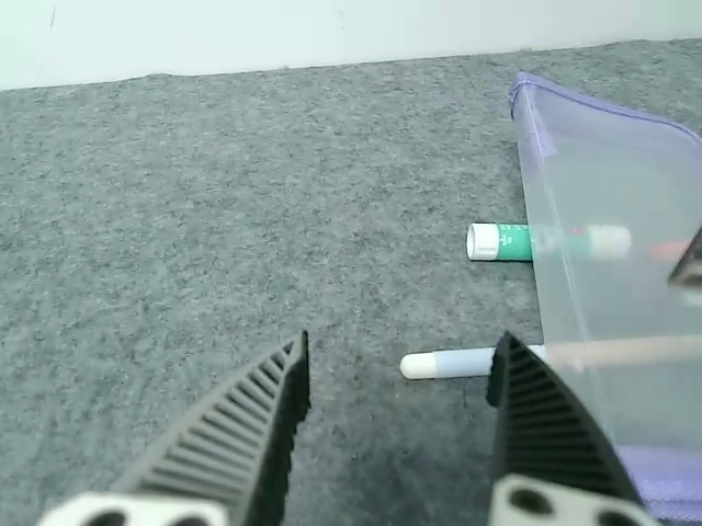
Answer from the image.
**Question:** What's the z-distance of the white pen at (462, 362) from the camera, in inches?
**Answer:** Depth: 8.7 in.

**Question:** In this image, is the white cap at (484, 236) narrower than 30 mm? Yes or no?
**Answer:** Yes.

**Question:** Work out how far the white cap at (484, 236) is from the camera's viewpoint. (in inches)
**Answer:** 10.4 in.

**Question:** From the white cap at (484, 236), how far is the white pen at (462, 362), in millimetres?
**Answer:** They're about 76 mm apart.

